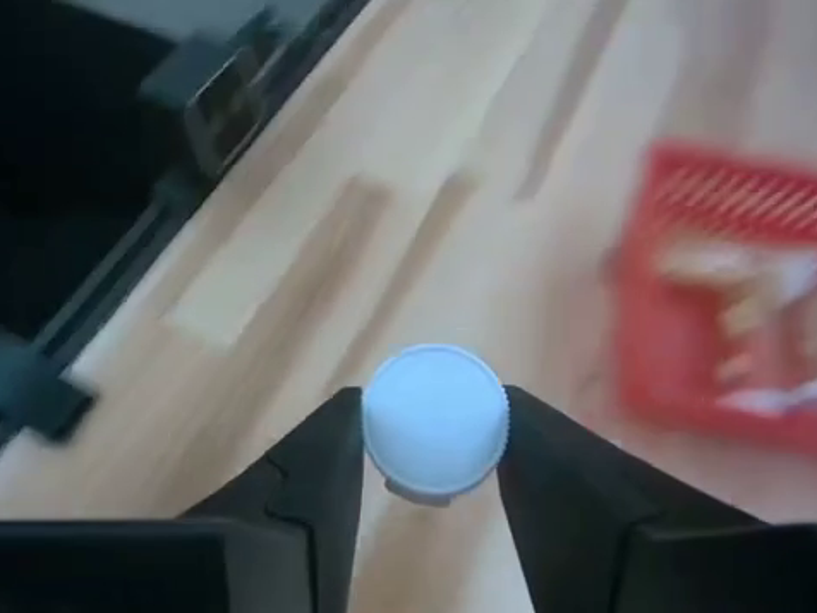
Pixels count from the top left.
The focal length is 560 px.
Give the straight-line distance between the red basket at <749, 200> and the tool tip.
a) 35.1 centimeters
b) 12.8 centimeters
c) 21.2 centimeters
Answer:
c
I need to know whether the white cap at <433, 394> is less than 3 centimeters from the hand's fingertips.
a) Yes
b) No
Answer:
a
